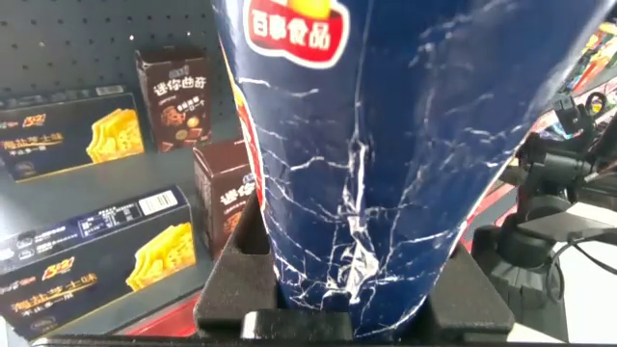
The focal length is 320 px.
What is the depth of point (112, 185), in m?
0.422
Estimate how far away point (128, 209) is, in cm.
27.5
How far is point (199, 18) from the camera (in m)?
0.447
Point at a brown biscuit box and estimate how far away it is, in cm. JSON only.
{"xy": [172, 66], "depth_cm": 41.2}
